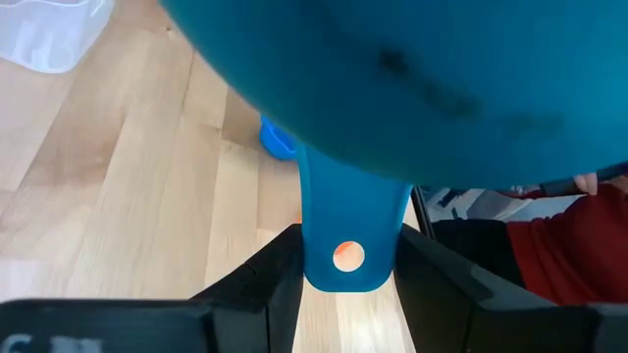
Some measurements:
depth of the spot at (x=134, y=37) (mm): 357
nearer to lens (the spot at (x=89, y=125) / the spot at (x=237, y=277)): spot at (x=237, y=277)
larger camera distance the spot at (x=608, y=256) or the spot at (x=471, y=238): spot at (x=471, y=238)
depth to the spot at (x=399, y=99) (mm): 50
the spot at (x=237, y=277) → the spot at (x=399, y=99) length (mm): 48
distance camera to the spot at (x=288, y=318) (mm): 78
